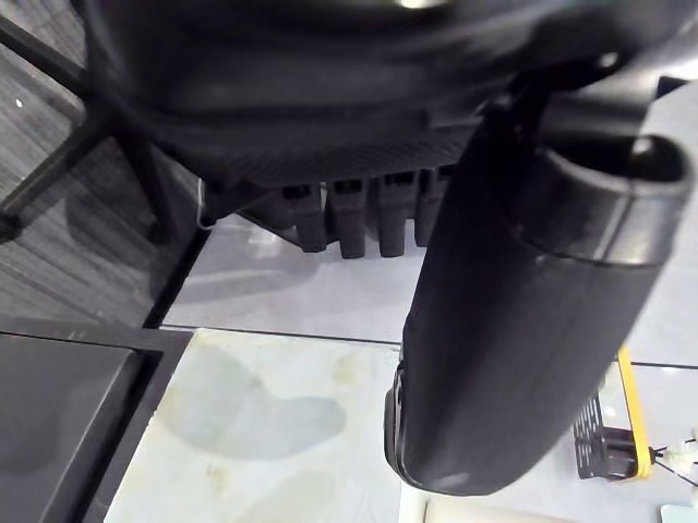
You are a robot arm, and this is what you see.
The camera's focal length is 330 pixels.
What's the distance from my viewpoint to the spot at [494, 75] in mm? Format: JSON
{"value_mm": 41}
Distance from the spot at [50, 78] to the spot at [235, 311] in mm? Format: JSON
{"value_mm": 579}
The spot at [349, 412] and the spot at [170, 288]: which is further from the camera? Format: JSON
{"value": "spot at [170, 288]"}
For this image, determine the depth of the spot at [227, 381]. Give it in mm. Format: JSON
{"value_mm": 181}
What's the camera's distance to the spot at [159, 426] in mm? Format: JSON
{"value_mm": 173}
